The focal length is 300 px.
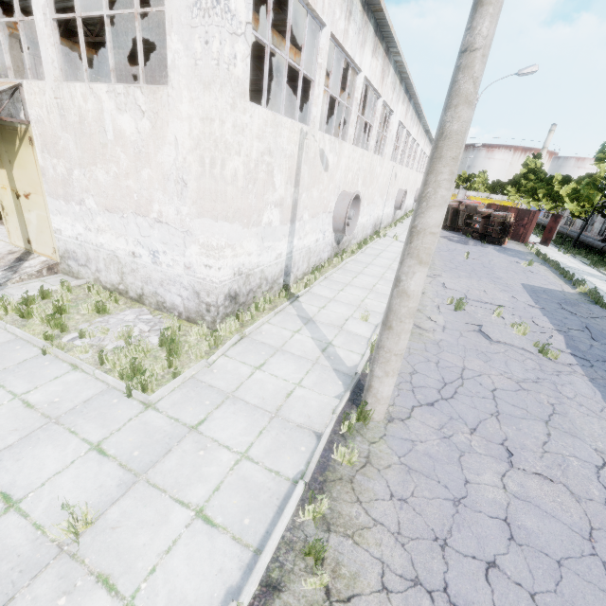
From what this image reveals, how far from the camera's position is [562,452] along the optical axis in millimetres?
5688

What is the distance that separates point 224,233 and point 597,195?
121 feet

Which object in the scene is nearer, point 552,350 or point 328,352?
point 328,352

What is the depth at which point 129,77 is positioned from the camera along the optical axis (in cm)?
2159

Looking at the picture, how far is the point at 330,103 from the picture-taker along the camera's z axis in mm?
29438

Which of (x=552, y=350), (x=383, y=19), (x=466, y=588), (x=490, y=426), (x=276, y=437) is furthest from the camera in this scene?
(x=383, y=19)

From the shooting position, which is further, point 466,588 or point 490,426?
point 490,426

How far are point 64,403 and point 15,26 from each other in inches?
743

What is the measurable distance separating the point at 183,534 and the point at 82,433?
7.96ft

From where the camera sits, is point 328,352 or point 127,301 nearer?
point 328,352

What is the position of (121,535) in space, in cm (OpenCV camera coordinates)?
(-217, 278, 362)

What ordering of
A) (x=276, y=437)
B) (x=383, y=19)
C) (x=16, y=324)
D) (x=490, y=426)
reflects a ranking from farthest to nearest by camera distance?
1. (x=383, y=19)
2. (x=16, y=324)
3. (x=490, y=426)
4. (x=276, y=437)

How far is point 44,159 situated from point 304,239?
8.16 metres

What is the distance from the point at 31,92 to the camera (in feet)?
26.1

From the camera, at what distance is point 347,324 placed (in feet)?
30.3

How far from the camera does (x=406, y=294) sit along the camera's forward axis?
15.6 feet

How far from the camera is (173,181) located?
6.96 meters

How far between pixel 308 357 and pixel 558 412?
5.70 meters

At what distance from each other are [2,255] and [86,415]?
9.03m

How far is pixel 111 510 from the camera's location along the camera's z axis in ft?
12.6

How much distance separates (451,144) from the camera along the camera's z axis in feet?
12.9

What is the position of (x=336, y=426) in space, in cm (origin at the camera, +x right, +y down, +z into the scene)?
(62, 227, 557)

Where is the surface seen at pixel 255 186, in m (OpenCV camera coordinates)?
(-1.22, -2.98, 7.73)
